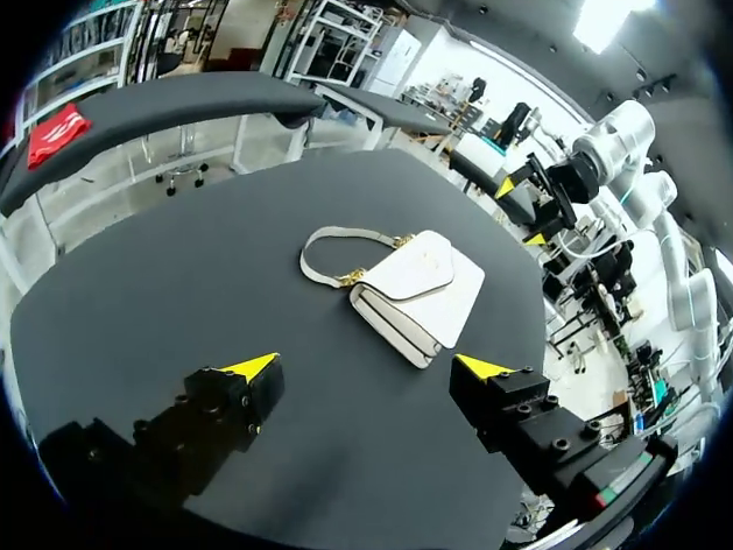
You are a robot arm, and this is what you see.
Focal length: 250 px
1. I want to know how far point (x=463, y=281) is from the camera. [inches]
13.7 inches
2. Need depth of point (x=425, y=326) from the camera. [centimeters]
26.1 centimeters
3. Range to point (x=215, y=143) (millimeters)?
1623 millimeters
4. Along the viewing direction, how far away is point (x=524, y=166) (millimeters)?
311 millimeters
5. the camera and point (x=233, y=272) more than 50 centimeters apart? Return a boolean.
false
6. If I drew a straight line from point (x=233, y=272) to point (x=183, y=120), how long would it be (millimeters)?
713 millimeters
